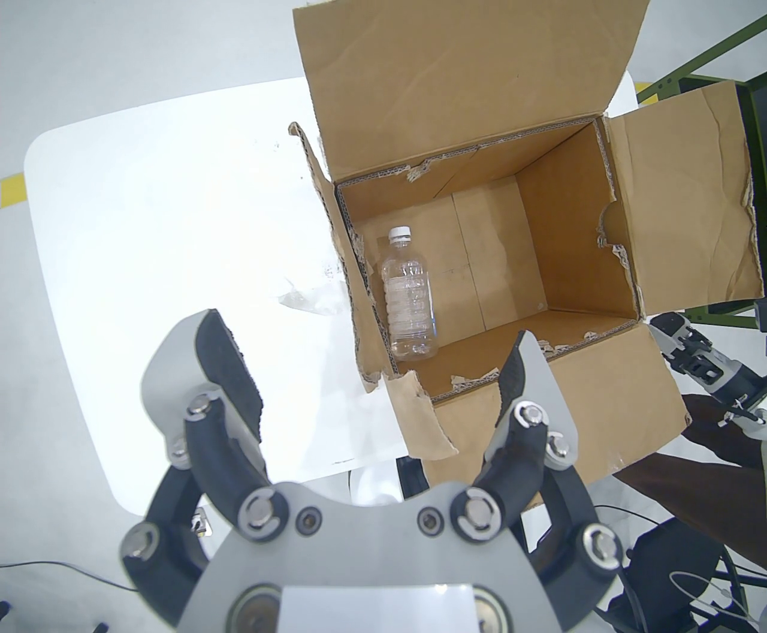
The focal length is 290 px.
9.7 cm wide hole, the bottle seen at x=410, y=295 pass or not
Yes

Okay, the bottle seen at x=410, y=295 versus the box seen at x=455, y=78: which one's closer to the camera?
The box

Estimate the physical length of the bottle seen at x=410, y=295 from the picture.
About 18.2 cm

